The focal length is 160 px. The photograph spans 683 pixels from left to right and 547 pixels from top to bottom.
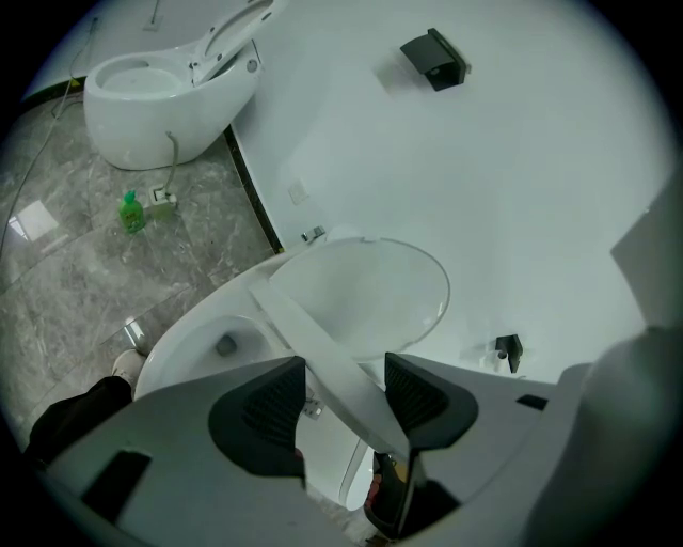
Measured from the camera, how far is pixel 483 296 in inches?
19.34

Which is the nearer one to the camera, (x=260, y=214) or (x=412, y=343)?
(x=412, y=343)

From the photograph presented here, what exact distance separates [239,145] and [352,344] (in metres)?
1.169

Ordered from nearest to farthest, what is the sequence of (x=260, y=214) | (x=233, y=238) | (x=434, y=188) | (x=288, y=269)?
(x=288, y=269)
(x=434, y=188)
(x=233, y=238)
(x=260, y=214)

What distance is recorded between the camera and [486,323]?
520 mm

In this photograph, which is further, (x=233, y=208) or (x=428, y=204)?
(x=233, y=208)

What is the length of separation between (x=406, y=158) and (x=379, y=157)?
0.297 ft

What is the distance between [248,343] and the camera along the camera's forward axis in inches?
19.28

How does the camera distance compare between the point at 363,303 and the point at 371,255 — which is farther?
the point at 363,303

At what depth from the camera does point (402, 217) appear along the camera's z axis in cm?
52.9

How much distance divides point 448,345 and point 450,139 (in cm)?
81.9

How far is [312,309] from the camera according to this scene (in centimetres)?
40.7

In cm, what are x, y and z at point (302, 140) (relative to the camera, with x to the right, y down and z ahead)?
(-16.8, -56.4, 55.4)

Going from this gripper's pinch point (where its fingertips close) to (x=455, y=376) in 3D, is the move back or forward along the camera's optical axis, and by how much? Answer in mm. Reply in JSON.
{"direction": "back", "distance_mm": 53}

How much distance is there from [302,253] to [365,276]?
146 mm

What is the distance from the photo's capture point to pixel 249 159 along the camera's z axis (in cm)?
71.7

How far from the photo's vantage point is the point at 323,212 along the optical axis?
26.03 inches

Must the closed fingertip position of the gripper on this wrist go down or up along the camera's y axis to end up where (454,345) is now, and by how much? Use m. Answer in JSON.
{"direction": "down", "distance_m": 0.279}

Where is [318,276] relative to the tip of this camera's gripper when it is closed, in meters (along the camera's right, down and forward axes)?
(-0.062, -0.049, 0.254)

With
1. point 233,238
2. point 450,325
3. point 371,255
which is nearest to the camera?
point 371,255

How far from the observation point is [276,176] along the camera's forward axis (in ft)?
2.257

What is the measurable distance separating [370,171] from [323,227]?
0.301 m

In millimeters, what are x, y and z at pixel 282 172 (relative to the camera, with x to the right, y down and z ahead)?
(-285, -483, 665)

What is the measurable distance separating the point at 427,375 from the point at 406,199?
0.557 metres

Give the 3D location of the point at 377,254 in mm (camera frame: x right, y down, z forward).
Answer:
(69, -39, 314)

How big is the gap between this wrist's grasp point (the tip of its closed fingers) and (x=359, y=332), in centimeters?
31.2

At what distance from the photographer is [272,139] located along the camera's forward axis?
0.606 metres
